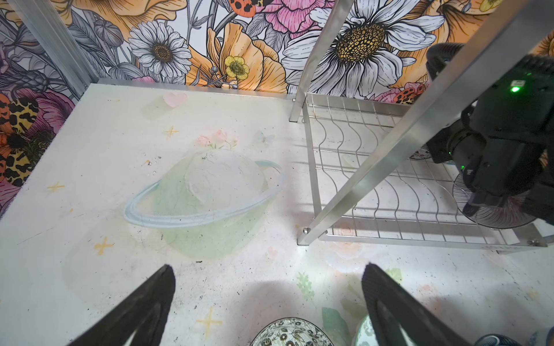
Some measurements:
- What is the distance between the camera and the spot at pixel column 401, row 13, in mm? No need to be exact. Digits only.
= 399
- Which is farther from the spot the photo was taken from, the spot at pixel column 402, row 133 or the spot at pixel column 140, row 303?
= spot at pixel column 402, row 133
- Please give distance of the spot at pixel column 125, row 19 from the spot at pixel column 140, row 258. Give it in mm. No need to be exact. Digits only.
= 429
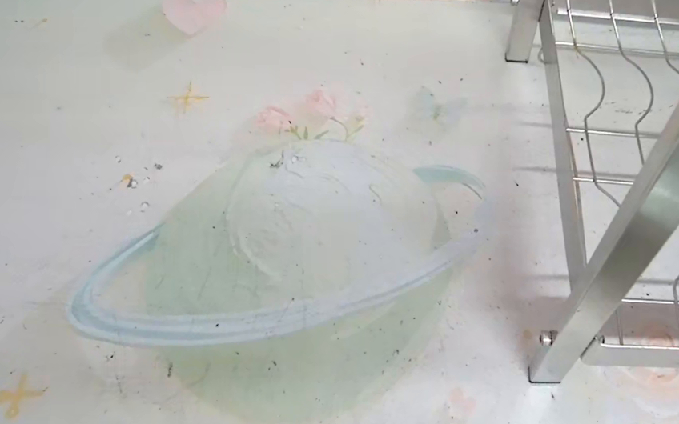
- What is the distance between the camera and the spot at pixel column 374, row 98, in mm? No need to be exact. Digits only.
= 446
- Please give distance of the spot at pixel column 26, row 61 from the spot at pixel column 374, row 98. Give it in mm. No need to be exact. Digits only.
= 271
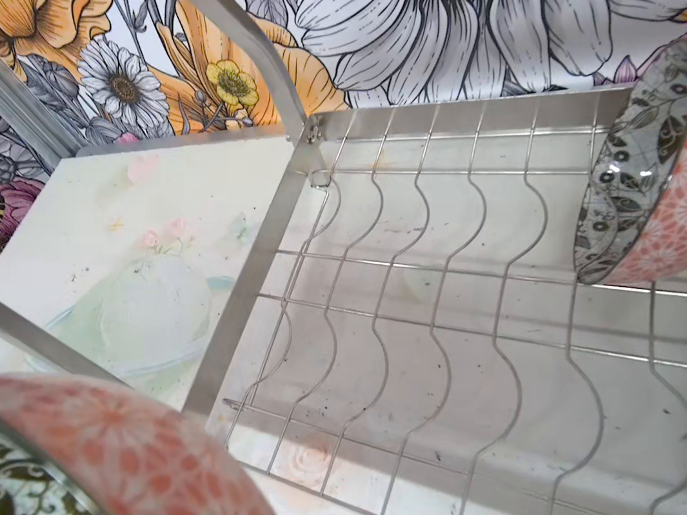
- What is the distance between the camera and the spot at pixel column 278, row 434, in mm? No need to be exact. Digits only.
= 313
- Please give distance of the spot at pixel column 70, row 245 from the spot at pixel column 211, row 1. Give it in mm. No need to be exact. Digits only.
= 388
